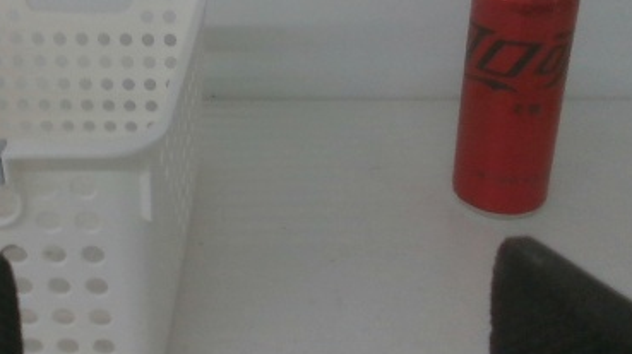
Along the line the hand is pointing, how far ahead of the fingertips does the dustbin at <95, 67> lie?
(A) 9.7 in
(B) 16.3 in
(B)
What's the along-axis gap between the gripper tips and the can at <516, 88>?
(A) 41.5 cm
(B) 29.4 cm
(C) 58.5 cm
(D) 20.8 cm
(B)
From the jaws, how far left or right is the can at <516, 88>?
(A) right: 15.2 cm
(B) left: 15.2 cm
(A)
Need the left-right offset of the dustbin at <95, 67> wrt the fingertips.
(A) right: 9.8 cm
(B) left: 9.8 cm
(B)
